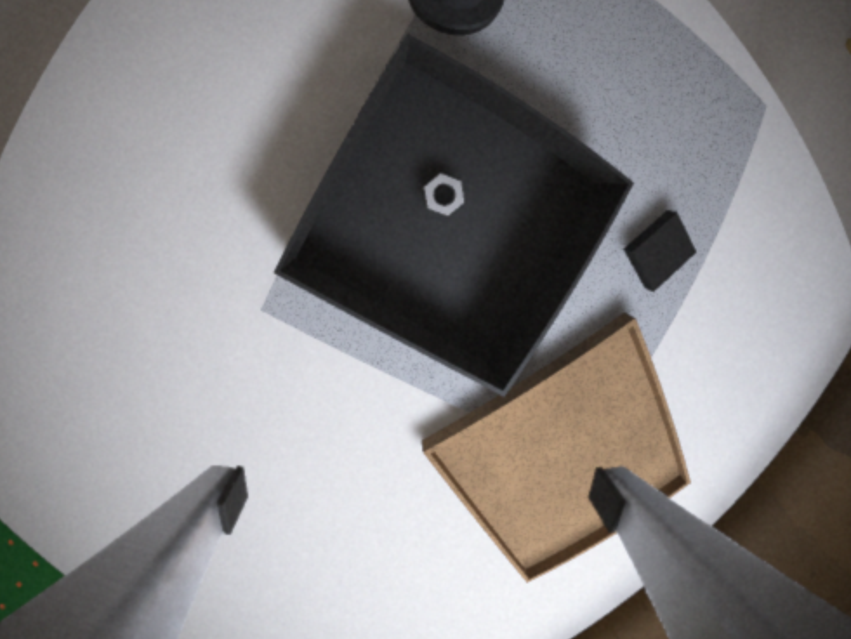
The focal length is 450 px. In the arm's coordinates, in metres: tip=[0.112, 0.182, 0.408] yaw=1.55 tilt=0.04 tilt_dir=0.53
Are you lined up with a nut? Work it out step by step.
Nut: pixel (455, 198)
Going straight down, the gripper lands at: (394, 263)
Gap right in the picture ≈ 0.052 m
Gap up in the picture ≈ 0.061 m
Picture right, in the arm's axes = (cos(yaw), sin(yaw)) = (cos(1.55), sin(1.55)) = (0.021, 1.000)
Picture up, in the arm's axes = (-sin(yaw), cos(yaw)) = (-1.000, 0.021)
Move = gap right × picture right + gap up × picture up = 0.052 × (0.021, 1.000) + 0.061 × (-1.000, 0.021) = (-0.060, 0.053) m
Target = tip + move = (0.112, 0.182) + (-0.060, 0.053) = (0.052, 0.235) m
Distance to move = √((-0.060)² + 0.053²) = 0.080 m
Lined up (within 0.02 m)? 0.080 ≥ 0.02, so no
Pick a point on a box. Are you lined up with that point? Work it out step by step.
Box: pixel (660, 250)
Going straight down, the gripper lands at: (394, 263)
Gap right in the picture ≈ 0.269 m
Gap up in the picture ≈ 0.025 m
Picture right, in the arm's axes = (cos(yaw), sin(yaw)) = (cos(1.55), sin(1.55)) = (0.021, 1.000)
Picture up, in the arm's axes = (-sin(yaw), cos(yaw)) = (-1.000, 0.021)
Move = gap right × picture right + gap up × picture up = 0.269 × (0.021, 1.000) + 0.025 × (-1.000, 0.021) = (-0.019, 0.270) m
Target = tip + move = (0.112, 0.182) + (-0.019, 0.270) = (0.093, 0.452) m
Distance to move = √((-0.019)² + 0.270²) = 0.271 m
Lined up (within 0.02 m)? 0.271 ≥ 0.02, so no
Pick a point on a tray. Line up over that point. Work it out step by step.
Tray: pixel (561, 448)
Going straight down, the gripper lands at: (394, 263)
Gap right in the picture ≈ 0.196 m
Gap up in the picture ≈ -0.206 m
Picture right, in the arm's axes = (cos(yaw), sin(yaw)) = (cos(1.55), sin(1.55)) = (0.021, 1.000)
Picture up, in the arm's axes = (-sin(yaw), cos(yaw)) = (-1.000, 0.021)
Move = gap right × picture right + gap up × picture up = 0.196 × (0.021, 1.000) + (-0.206) × (-1.000, 0.021) = (0.210, 0.192) m
Target = tip + move = (0.112, 0.182) + (0.210, 0.192) = (0.322, 0.374) m
Distance to move = √(0.210² + 0.192²) = 0.285 m
Lined up to begin with (within 0.02 m)? 0.285 ≥ 0.02, so no
